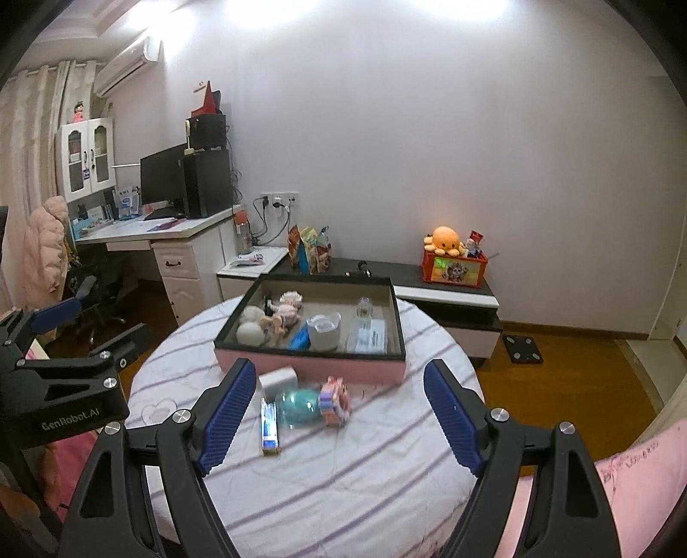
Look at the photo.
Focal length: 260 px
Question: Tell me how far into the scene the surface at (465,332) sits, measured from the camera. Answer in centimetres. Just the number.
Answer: 118.2

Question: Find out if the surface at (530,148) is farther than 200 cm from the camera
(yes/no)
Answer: no

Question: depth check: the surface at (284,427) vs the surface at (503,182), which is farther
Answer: surface at (503,182)

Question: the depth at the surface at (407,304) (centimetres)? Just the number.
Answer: 54.3

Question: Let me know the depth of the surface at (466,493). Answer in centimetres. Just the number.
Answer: 20.9

